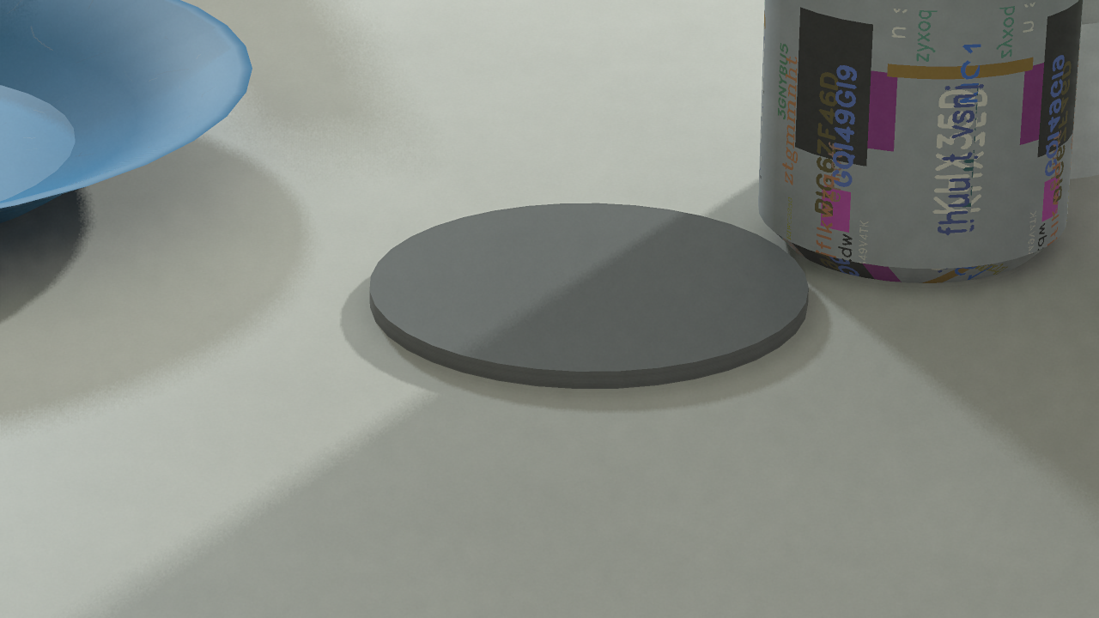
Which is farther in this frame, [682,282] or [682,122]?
[682,122]

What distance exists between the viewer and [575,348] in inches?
25.35

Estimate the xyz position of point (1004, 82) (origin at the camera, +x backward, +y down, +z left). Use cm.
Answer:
(-66.6, -5.0, -10.0)

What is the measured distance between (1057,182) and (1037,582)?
0.515 ft

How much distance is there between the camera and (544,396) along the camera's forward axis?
0.631 m

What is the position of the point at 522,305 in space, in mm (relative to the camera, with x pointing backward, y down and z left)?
(-665, -1, 6)

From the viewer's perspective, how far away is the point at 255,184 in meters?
0.745

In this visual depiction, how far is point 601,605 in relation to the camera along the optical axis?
54.8 cm

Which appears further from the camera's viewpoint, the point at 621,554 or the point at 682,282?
the point at 682,282

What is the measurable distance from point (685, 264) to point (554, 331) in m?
0.049

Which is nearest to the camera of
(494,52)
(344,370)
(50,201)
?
(344,370)

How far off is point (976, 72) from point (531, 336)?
11.4 cm

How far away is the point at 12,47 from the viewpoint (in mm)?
813

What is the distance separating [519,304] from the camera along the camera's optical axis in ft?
2.184

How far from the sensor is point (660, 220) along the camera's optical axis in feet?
2.338

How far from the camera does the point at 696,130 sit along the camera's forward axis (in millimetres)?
782
